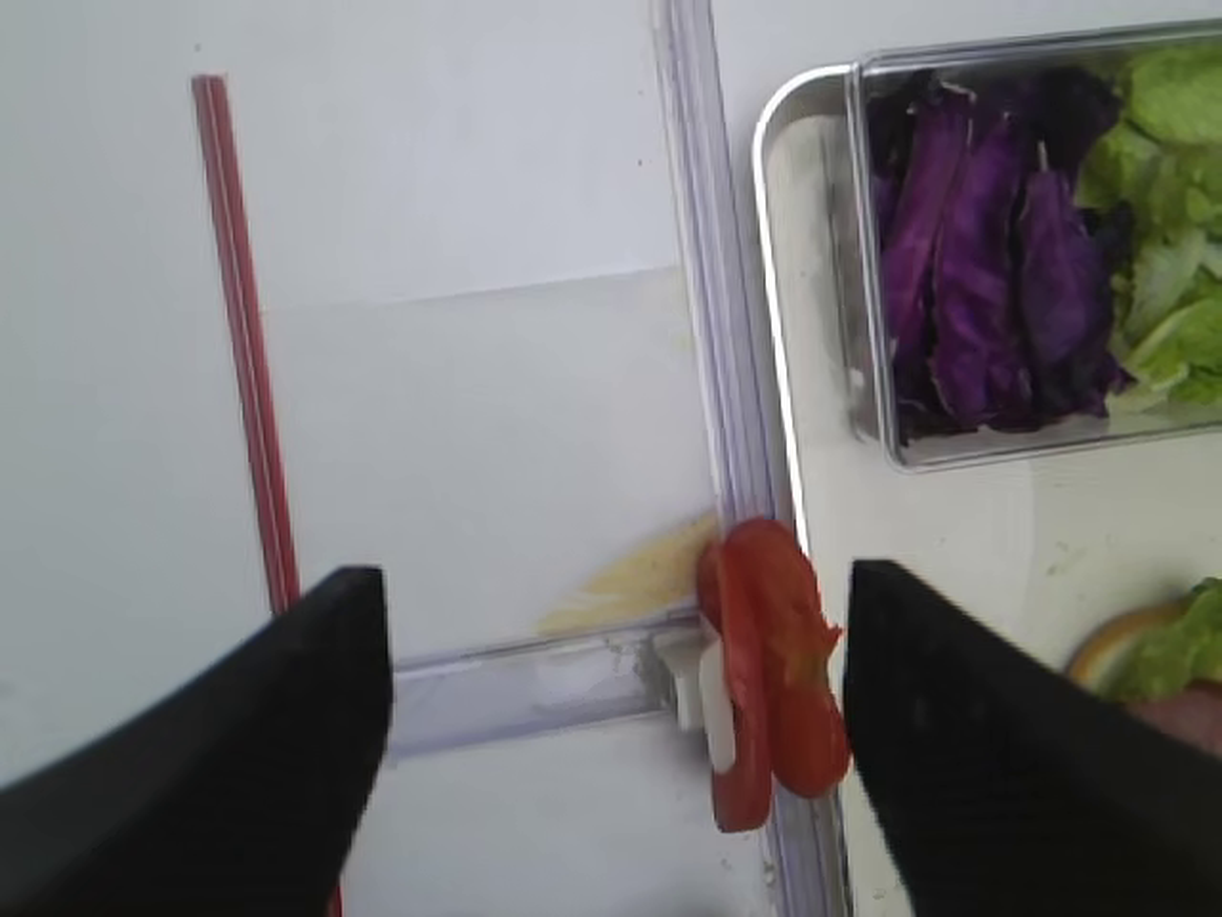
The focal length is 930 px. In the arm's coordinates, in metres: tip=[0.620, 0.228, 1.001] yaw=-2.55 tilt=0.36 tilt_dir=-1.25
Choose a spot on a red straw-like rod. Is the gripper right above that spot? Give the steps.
Red straw-like rod: at (214, 115)
Spot straight below the gripper: (550, 474)
Error right in the image ≈ -0.114 m
Error up in the image ≈ 0.126 m
Image right, in the arm's axes = (cos(yaw), sin(yaw)) = (cos(-2.55), sin(-2.55)) = (-0.830, -0.558)
Image up, in the arm's axes = (-sin(yaw), cos(yaw)) = (0.558, -0.830)
Move = error right * image right + error up * image up = -0.114 * (-0.830, -0.558) + 0.126 * (0.558, -0.830) = (0.165, -0.041) m
Target = tip + move = (0.620, 0.228) + (0.165, -0.041) = (0.785, 0.187) m
Distance to move = sqrt(0.165^2 + (-0.041)^2) = 0.170 m
Lined up (within 0.02 m)? 0.170 >= 0.02, so no
